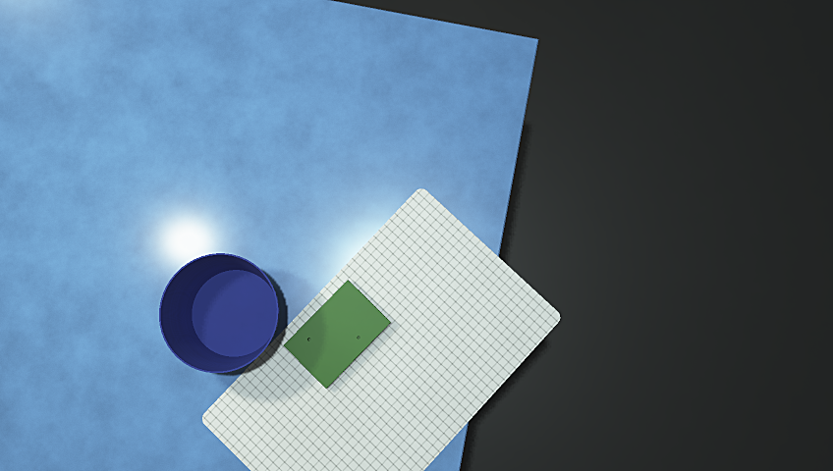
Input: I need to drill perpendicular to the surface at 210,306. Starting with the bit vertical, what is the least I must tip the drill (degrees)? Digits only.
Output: 0
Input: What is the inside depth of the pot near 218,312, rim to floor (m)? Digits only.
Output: 0.089
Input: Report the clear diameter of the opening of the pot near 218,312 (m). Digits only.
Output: 0.160
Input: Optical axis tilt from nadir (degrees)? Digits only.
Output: 7
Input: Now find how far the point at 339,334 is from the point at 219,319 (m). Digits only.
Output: 0.183
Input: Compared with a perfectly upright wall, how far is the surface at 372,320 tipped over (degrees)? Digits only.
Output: 90
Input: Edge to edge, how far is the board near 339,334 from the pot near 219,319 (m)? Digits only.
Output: 0.020
